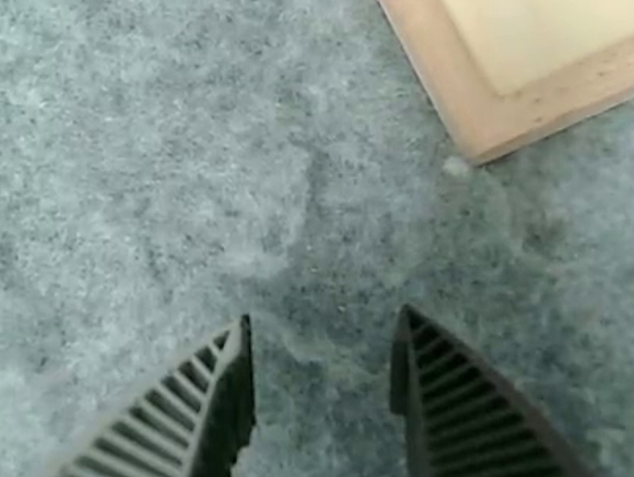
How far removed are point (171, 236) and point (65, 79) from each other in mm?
43

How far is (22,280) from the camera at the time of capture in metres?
0.144

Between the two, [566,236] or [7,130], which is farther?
[7,130]

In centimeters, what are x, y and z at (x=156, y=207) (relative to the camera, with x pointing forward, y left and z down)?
(14.3, 3.2, -0.6)

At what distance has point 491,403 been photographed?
9.7cm

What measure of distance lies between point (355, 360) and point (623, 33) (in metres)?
0.079

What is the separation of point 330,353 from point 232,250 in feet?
0.091

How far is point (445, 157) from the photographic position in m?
0.137

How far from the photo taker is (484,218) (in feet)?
0.439

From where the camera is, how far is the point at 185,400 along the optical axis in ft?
0.341

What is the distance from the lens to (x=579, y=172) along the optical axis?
13.3cm

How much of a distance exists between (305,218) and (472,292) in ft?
0.114

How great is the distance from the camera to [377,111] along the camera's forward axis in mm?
141

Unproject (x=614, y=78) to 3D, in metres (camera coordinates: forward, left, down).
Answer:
(0.132, -0.055, -0.030)

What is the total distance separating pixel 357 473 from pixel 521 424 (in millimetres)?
44

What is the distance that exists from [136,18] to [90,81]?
0.017 metres

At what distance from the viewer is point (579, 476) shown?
8.3 cm

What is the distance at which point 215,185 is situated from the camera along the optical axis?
143mm

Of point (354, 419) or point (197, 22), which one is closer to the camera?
point (354, 419)

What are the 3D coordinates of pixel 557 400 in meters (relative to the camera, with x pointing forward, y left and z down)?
(0.126, -0.042, 0.028)
